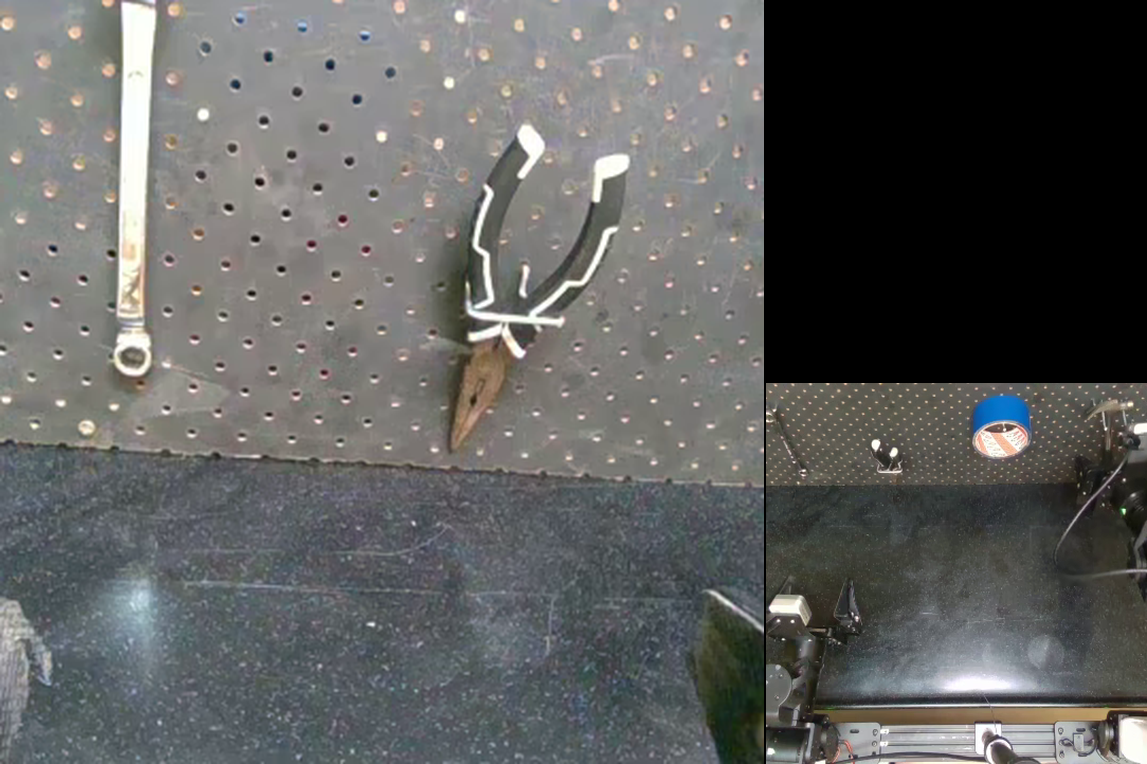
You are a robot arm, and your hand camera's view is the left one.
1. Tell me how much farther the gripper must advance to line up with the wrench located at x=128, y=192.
Something like 22.7 centimetres.
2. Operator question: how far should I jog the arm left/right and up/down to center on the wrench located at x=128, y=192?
It needs 10.8 centimetres left and 1.5 centimetres up.
